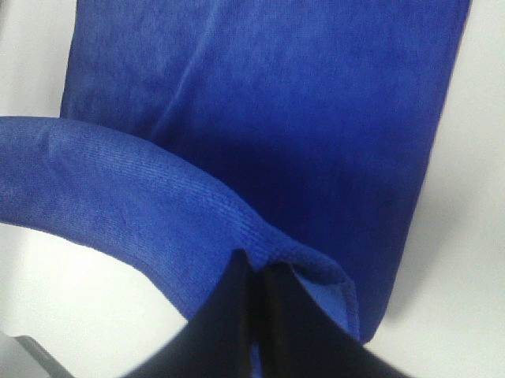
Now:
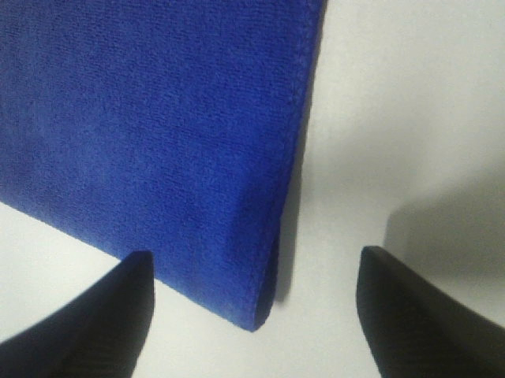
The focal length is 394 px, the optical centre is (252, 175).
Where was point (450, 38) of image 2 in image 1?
out of view
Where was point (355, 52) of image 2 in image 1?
out of view
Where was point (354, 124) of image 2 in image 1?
out of view
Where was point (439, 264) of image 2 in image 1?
out of view
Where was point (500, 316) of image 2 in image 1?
out of view
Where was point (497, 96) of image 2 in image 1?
out of view
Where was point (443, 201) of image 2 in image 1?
out of view
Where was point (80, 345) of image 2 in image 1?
on the gripper
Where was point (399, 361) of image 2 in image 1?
on the gripper
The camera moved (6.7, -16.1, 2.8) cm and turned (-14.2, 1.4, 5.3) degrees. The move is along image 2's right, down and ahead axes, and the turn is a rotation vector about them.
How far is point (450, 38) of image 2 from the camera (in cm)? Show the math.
In image 1: out of view, so can't triangulate
Estimated depth: about 10.7 cm
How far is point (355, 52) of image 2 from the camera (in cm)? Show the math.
In image 1: out of view, so can't triangulate
Estimated depth: about 11.9 cm
